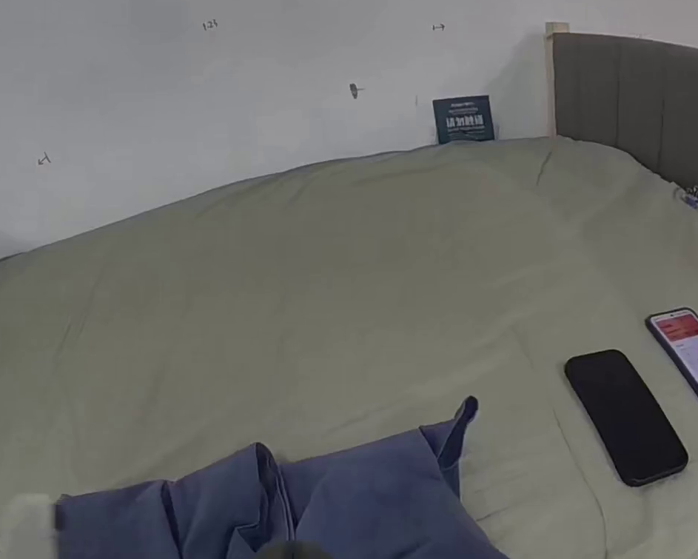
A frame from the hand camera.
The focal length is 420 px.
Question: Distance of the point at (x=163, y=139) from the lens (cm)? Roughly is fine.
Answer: 113 centimeters.

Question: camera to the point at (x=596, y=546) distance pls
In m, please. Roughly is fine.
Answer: That's 0.24 meters.

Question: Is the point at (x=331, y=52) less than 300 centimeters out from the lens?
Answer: yes

